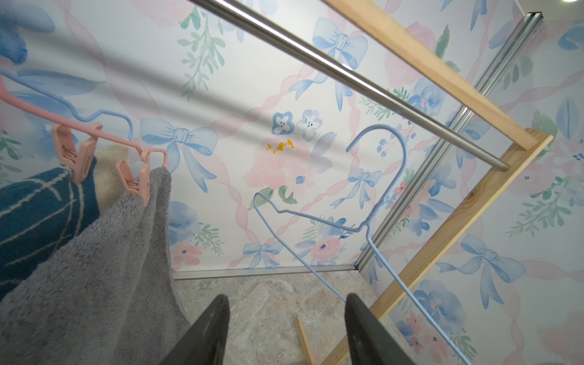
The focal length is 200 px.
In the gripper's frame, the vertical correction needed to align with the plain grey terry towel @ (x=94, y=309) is 3.2 inches down.
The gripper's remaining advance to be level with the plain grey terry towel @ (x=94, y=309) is 2.0 inches.
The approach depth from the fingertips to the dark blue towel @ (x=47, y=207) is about 3.9 inches.
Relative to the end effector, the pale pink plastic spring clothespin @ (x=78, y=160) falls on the left.
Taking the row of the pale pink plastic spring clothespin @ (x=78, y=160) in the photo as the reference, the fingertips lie below it.
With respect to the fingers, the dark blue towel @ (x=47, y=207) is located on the left.
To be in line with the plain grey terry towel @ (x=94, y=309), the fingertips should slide 6.6 inches to the left.
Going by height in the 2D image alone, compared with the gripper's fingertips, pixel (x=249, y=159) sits higher.
